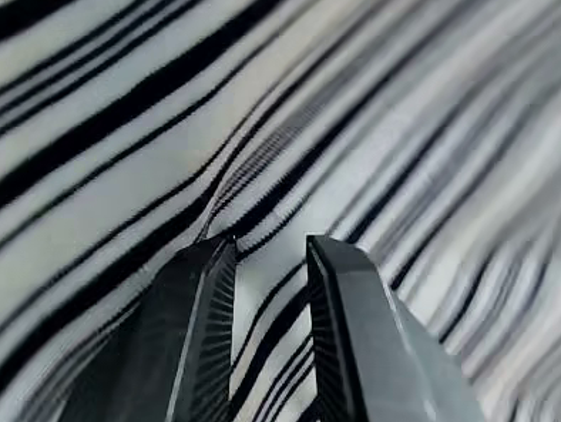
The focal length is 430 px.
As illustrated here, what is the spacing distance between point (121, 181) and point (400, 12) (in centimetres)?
8.1

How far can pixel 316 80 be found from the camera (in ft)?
0.345

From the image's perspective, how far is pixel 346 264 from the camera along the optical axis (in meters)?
0.077

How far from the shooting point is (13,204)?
0.252 ft

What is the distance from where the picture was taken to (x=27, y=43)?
0.246 ft

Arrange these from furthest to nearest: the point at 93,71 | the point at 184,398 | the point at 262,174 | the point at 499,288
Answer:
the point at 499,288 → the point at 262,174 → the point at 93,71 → the point at 184,398

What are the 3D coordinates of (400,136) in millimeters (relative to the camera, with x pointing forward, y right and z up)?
(119, 33, 20)

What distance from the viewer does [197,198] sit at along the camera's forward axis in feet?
0.316

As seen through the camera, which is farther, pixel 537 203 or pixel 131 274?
pixel 537 203

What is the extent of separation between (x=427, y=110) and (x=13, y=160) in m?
0.101

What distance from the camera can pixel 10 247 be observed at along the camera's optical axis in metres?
0.077

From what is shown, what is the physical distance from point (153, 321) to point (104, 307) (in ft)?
0.093

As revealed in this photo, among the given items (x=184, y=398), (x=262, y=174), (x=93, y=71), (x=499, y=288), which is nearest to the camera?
(x=184, y=398)

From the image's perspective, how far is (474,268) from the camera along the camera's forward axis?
13.6 centimetres

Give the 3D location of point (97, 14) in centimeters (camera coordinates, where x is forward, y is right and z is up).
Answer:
(8.0, -3.3, 3.6)

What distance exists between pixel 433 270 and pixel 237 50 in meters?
0.083

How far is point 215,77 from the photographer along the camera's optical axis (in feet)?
0.307

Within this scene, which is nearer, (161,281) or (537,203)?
(161,281)

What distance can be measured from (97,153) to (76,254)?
20mm

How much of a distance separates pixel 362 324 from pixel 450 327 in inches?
3.15

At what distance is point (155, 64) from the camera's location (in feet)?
0.284

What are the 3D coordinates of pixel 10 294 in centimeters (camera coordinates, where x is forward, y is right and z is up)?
(7.7, -4.9, -1.5)
